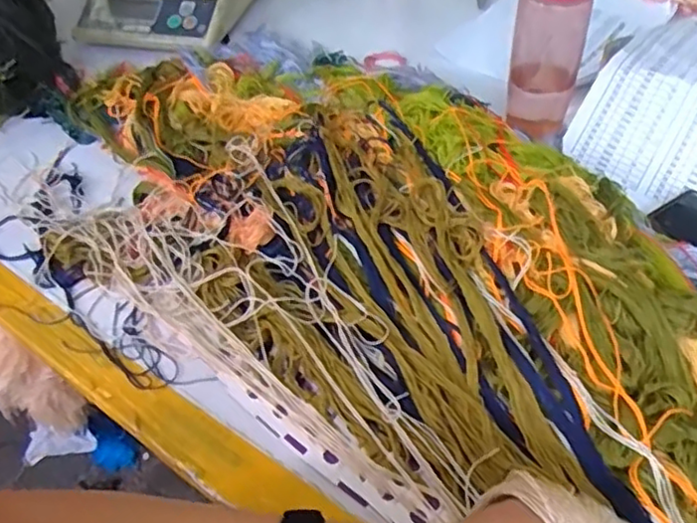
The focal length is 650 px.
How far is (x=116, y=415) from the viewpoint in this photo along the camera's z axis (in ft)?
1.61

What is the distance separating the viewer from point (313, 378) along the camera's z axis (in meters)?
0.49

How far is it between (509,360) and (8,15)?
632 millimetres

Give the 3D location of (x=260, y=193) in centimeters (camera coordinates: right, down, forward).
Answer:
(-8.0, -6.2, 58.5)

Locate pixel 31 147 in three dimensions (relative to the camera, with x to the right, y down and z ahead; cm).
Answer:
(-34.5, -12.4, 70.8)

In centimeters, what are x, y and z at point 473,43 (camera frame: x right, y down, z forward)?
(15.6, -27.1, 79.6)

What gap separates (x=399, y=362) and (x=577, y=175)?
221mm

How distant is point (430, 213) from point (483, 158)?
0.249 feet

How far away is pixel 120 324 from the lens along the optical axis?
0.55 m

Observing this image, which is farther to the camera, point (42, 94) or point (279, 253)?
point (42, 94)

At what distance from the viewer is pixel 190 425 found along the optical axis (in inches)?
19.01

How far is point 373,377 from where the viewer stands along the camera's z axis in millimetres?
476

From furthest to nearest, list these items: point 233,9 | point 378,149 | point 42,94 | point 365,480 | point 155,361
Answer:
1. point 233,9
2. point 42,94
3. point 378,149
4. point 155,361
5. point 365,480

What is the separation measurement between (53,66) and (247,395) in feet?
1.64

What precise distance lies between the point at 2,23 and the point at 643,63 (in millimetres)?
672

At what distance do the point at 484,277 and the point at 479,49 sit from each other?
16.14 inches

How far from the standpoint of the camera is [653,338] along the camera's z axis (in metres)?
0.44

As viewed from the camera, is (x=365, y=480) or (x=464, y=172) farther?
(x=464, y=172)

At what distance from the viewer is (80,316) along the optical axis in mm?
557

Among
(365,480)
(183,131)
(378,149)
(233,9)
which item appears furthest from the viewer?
(233,9)

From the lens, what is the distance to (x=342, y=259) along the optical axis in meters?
0.53

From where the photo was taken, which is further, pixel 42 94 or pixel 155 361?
pixel 42 94

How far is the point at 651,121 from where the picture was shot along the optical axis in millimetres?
623
